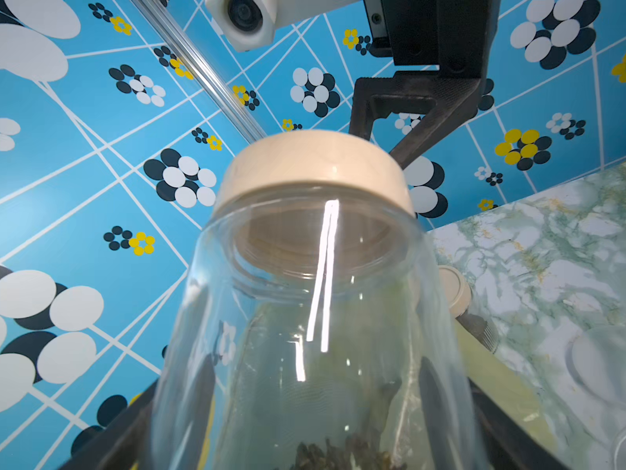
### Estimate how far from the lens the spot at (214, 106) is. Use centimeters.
62.7 centimeters.

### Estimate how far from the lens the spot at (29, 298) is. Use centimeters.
32.3 centimeters.

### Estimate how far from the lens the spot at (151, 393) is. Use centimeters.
7.3 centimeters.

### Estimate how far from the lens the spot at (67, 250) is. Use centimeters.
36.2 centimeters.

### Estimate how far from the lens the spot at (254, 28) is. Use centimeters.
15.0 centimeters.

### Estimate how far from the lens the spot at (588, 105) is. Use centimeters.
46.1 centimeters.

